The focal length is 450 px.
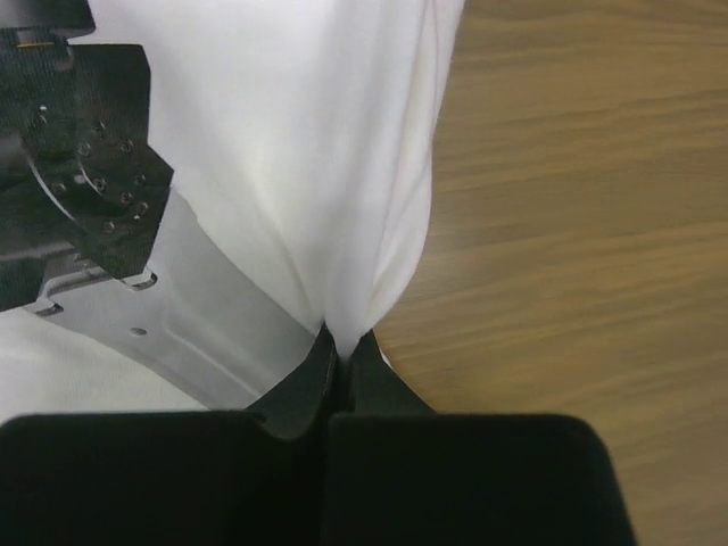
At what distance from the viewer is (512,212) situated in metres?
0.16

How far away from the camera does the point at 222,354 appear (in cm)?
14.9

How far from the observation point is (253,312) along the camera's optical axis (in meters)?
0.15

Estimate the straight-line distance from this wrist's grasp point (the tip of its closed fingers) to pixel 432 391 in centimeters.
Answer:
5.4

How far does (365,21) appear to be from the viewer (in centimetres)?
12.1

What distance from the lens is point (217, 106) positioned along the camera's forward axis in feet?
0.41

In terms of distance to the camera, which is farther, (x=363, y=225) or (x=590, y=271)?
(x=590, y=271)

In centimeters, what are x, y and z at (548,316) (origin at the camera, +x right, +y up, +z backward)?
(7.4, -1.7, -18.1)

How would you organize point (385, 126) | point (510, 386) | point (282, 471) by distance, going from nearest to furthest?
1. point (282, 471)
2. point (385, 126)
3. point (510, 386)

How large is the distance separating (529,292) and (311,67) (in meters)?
0.11

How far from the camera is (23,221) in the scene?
0.369 feet

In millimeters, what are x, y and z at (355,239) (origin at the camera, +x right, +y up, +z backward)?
(-4, 11, -138)

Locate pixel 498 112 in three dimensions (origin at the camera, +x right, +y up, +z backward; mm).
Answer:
(44, 54, -147)

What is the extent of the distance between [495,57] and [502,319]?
0.09m

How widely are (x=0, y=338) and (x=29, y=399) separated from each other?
22 mm

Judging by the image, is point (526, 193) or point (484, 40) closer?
point (484, 40)

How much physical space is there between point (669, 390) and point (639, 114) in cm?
13.3

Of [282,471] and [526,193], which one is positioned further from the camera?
[526,193]

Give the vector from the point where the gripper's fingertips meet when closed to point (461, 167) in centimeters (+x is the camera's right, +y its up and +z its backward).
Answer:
(3.8, 5.6, -0.2)

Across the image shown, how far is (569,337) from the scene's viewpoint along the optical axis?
0.19 m

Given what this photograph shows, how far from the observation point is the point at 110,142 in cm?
11.7

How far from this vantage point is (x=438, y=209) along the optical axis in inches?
6.07

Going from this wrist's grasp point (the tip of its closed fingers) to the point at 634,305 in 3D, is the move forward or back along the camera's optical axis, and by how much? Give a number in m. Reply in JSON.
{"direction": "forward", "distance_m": 0.039}

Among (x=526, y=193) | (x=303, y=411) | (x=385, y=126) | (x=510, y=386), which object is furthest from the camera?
(x=510, y=386)

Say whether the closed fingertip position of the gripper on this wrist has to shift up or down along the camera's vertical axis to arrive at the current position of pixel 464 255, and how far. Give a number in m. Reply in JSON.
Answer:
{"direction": "up", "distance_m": 0.027}

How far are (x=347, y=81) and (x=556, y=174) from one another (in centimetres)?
8.3

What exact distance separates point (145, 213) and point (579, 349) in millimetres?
174
